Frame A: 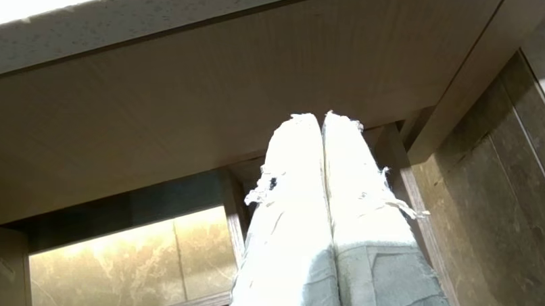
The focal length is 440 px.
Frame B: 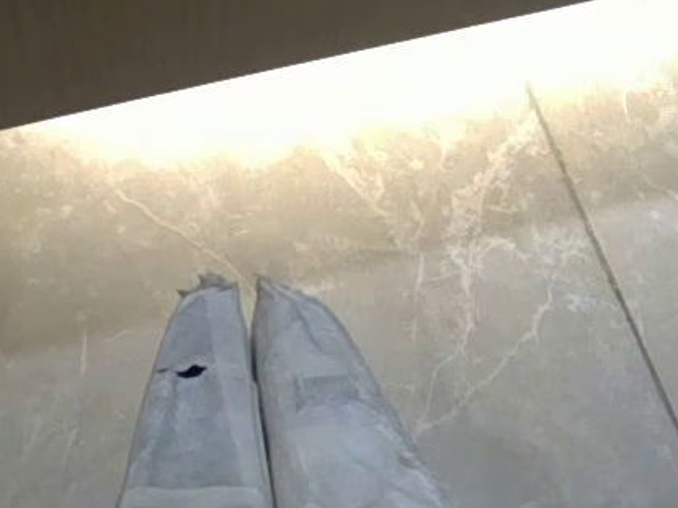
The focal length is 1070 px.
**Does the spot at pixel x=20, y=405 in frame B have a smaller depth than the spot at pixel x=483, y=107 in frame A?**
Nope.

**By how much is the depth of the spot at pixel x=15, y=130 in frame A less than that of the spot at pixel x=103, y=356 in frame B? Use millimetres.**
472 millimeters.

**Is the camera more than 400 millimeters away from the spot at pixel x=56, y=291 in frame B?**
Yep.

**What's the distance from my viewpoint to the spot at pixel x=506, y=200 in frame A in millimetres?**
563 millimeters.

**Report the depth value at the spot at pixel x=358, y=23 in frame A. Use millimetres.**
320 millimeters.

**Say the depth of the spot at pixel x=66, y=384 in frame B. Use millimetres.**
800 millimeters.

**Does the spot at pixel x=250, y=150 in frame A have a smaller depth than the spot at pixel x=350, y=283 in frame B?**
Yep.

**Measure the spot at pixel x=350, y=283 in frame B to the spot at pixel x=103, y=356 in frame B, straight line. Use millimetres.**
207 millimeters.

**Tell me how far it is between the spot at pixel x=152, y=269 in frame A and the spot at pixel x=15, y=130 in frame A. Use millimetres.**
688 millimeters.

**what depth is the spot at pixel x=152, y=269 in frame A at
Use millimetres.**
969 millimeters.

